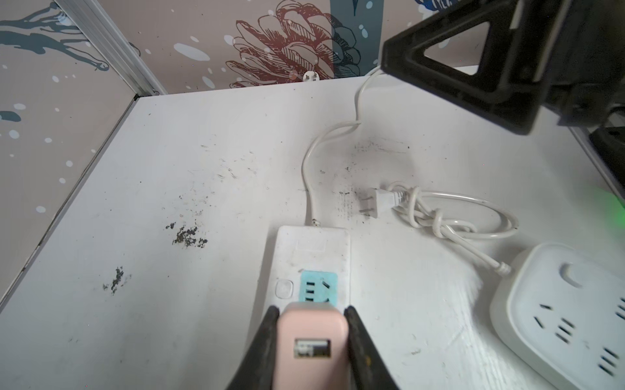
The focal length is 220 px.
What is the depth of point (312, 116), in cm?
35.6
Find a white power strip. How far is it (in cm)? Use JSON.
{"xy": [313, 246], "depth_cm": 22.2}
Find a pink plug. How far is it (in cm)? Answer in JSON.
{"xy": [311, 337], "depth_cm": 7.6}
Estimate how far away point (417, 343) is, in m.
0.196
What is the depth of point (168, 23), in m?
0.396
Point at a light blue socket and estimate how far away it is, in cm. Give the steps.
Pixel: (317, 287)
Endpoints: (299, 285), (337, 289)
Apparent size = √((337 - 299)² + (289 - 285)²) = 38 px
True size ≈ 3.4 cm
Depth = focal length · true size / apparent size = 220 · 3.4 / 38 = 19.7 cm
